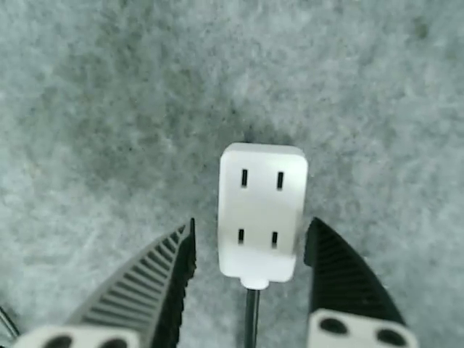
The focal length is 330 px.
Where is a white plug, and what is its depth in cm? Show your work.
Location: (262, 177)
Opposite edges: (218, 214), (301, 219)
Size in the image = √((301 - 218)² + (219 - 214)²) = 83 px
Actual size ≈ 3.0 cm
Distance from the camera = focal length × actual size / size in the image = 330 × 3.0 / 83 = 11.9 cm
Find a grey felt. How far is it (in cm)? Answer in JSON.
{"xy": [126, 94], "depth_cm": 11.7}
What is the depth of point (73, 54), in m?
0.11
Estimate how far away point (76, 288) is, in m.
0.16
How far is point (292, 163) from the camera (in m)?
0.11
